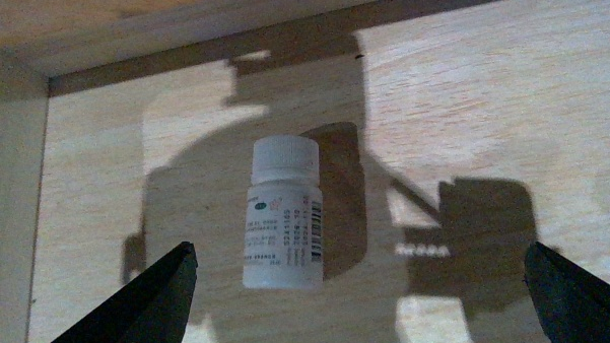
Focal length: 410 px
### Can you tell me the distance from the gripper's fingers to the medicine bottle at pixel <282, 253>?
Roughly 5.2 cm

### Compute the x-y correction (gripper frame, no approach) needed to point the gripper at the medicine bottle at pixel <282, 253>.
Left: 2.3 cm; down: 3.0 cm

